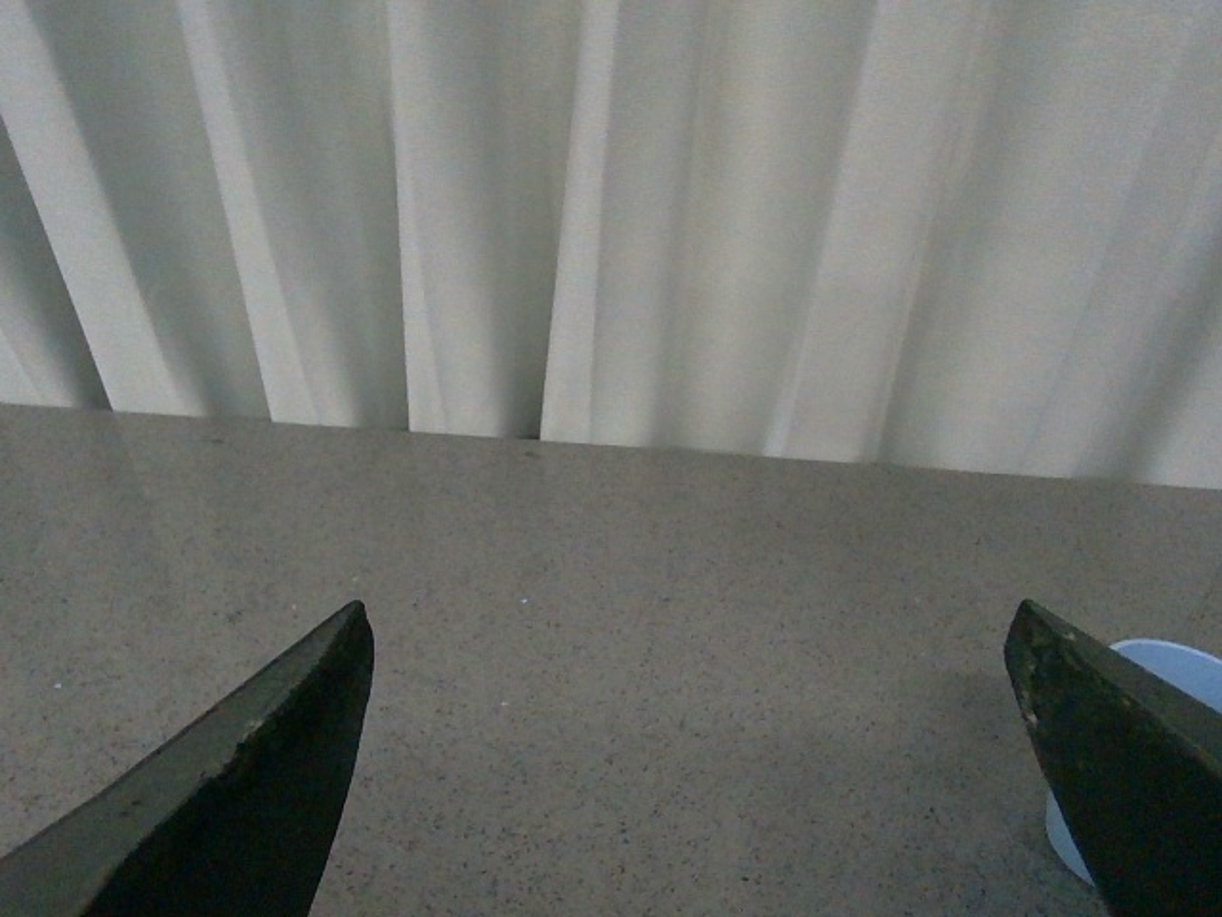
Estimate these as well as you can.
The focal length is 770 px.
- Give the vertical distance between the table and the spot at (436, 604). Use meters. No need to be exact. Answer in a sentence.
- Its height is 0.00 m.
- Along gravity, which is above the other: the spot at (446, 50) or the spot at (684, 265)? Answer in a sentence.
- It's the spot at (446, 50).
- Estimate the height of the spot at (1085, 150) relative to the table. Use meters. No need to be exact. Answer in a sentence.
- Its height is 0.26 m.
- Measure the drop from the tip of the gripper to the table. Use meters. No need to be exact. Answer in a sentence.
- The tips are 0.26 m up.
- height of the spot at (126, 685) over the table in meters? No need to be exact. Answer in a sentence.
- It's 0.00 m up.
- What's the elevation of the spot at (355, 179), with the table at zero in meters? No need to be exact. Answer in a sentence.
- Its height is 0.22 m.
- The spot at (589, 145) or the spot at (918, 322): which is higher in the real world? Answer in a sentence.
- The spot at (589, 145) is higher.
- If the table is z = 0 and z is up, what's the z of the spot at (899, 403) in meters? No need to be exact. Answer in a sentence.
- Its height is 0.05 m.
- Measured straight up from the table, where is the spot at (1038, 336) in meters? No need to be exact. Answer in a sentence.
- Its height is 0.13 m.
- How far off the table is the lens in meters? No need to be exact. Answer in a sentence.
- It's 0.33 m up.
